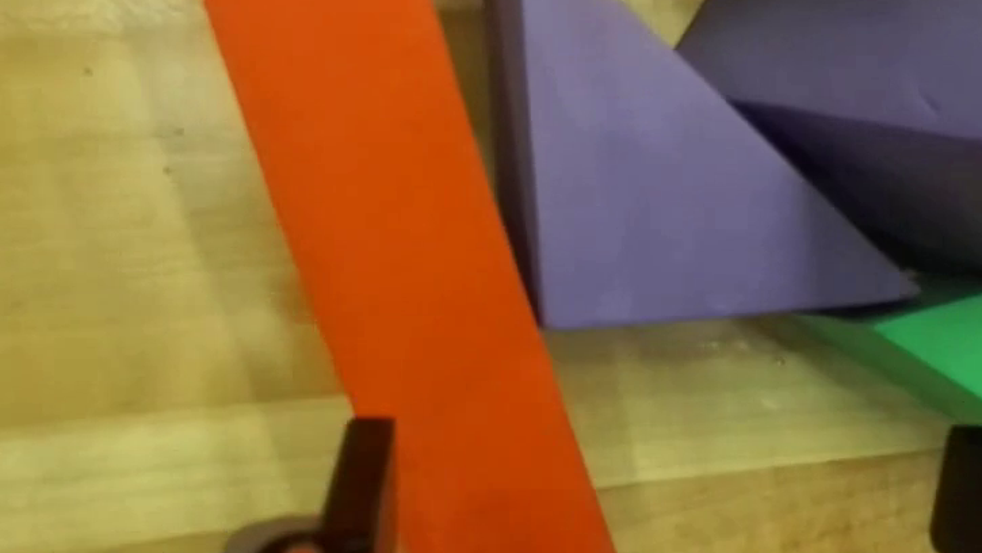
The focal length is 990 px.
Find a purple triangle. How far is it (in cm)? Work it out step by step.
Position in the image: (671, 228)
Edges: (531, 290), (720, 96)
Apparent size = √((720 − 531)² + (290 − 96)²) = 271 px
Real size ≈ 4.9 cm
Depth = focal length × real size / apparent size = 990 × 4.9 / 271 = 17.9 cm
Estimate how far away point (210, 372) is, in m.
0.20
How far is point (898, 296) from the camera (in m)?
0.19
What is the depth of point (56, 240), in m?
0.20
